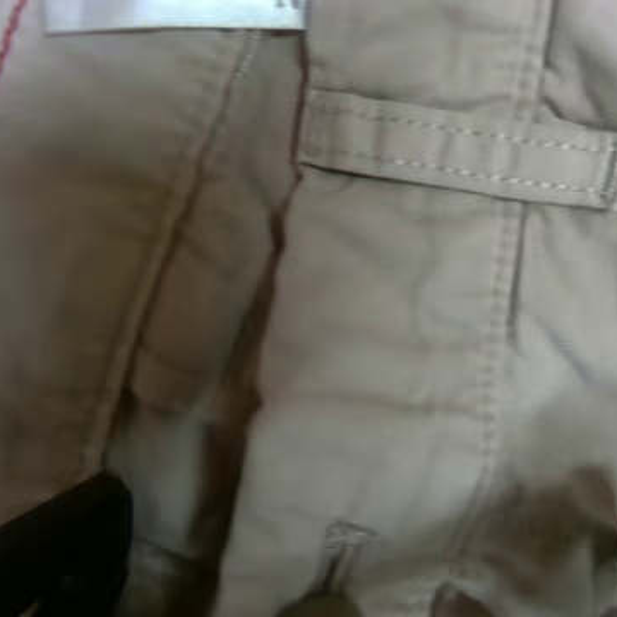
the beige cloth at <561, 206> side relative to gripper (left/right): right
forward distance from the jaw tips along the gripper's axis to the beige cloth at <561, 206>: 3 cm
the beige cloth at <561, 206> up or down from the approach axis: up
